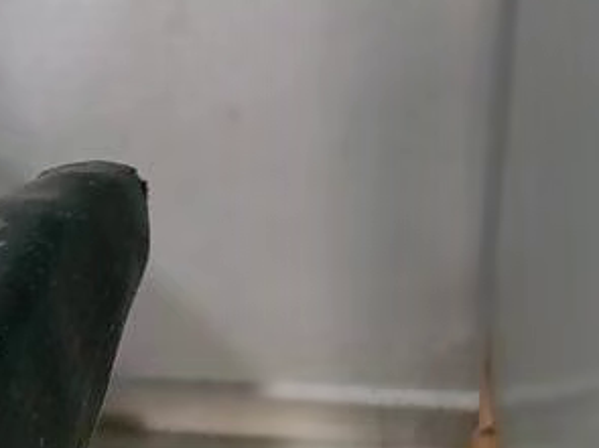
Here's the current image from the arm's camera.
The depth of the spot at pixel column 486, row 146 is 69.8 cm.
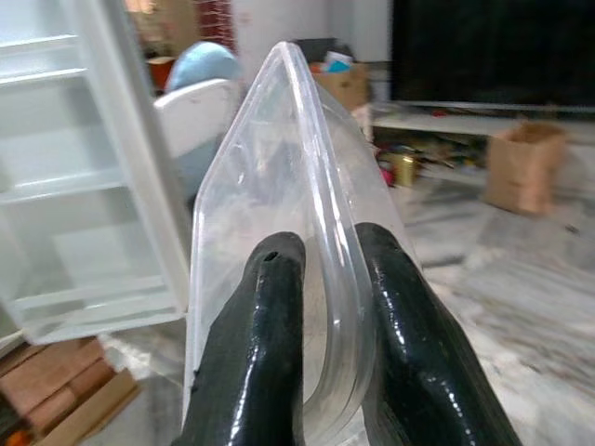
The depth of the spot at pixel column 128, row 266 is 85.5 cm.
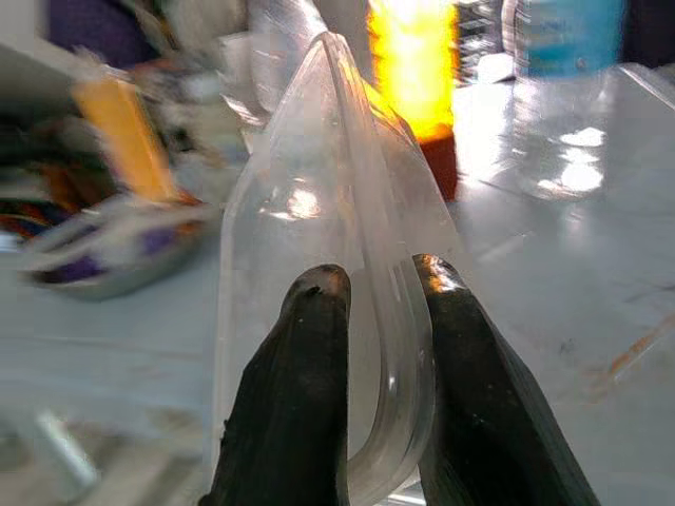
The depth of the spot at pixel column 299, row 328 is 6.8 cm.
